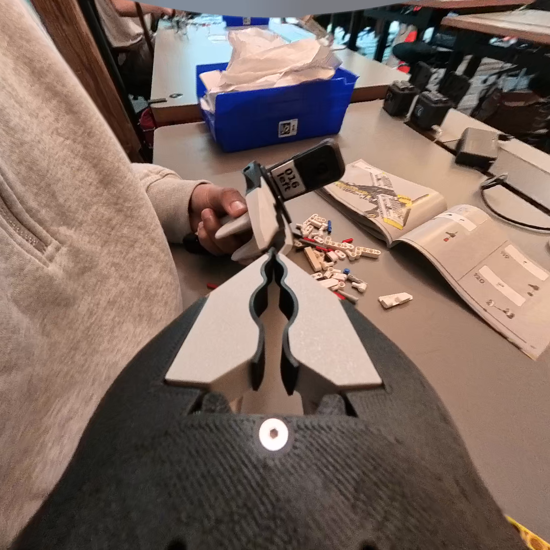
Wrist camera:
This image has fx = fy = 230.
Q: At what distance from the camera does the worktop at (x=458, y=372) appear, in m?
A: 0.22 m
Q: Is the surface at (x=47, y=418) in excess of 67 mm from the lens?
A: Yes
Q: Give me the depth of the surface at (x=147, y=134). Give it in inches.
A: 49 in
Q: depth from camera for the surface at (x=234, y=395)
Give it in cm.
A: 7 cm
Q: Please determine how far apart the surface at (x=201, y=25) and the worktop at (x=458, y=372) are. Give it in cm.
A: 205 cm
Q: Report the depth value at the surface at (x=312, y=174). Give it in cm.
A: 27 cm
